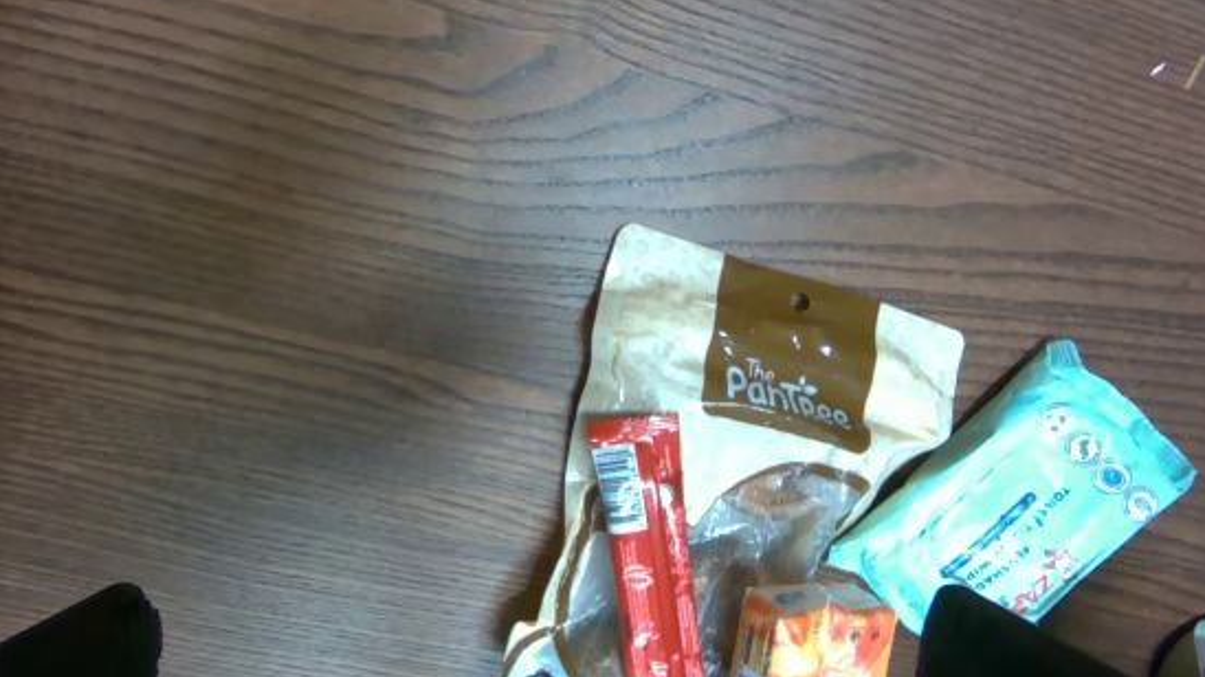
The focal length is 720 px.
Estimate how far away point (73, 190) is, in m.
0.244
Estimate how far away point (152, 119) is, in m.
0.242
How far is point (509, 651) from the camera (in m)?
0.281
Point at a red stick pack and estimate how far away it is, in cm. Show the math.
Location: (636, 445)
Edges: (620, 591), (692, 584)
Size in pixels = √((692 − 620)² + (591 − 584)²) = 72 px
Actual size ≈ 2.7 cm
Distance = focal length × actual size / size in pixels = 720 × 2.7 / 72 = 27.0 cm
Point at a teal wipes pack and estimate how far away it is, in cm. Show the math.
Location: (1032, 495)
Edges: (945, 443), (1077, 583)
Size in pixels = √((1077 − 945)² + (583 − 443)²) = 192 px
Actual size ≈ 8.3 cm
Distance = focal length × actual size / size in pixels = 720 × 8.3 / 192 = 31.1 cm
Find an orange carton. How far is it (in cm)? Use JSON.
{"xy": [816, 625], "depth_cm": 24.7}
